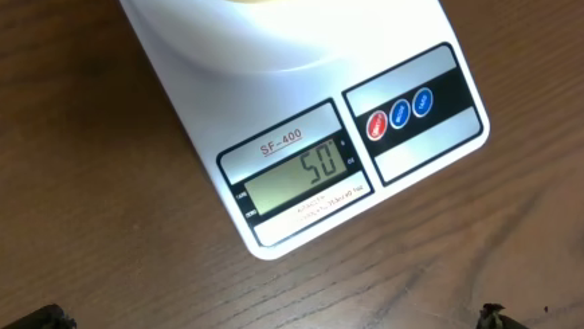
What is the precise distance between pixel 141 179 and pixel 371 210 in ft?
0.419

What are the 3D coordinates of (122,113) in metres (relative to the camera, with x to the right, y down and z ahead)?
(-0.090, -0.027, 0.231)

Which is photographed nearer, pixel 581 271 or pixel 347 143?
pixel 347 143

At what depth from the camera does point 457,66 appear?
0.242 m

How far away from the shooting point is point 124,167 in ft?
0.752

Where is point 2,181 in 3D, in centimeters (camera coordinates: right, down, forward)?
(-14.9, 0.9, 21.9)

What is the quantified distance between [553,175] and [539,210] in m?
0.024

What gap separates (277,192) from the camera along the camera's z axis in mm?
223

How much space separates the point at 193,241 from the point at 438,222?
0.459 feet

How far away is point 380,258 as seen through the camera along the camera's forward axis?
0.813ft

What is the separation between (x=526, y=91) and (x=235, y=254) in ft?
0.657

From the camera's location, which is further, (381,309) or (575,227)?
(575,227)

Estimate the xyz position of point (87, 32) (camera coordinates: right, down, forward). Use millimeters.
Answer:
(-109, -70, 232)

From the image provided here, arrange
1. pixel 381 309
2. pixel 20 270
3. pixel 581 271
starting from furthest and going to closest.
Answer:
pixel 581 271, pixel 381 309, pixel 20 270

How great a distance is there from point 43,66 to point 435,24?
0.209 meters

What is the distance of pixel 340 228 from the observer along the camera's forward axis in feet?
0.805

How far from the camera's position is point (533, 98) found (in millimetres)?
271

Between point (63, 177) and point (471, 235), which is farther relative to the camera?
point (471, 235)

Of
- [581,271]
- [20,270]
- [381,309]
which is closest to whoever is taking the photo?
[20,270]

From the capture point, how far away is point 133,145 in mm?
231

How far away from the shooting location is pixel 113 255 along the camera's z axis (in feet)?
0.737

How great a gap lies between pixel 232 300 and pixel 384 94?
0.137 m

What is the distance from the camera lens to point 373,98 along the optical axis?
232mm
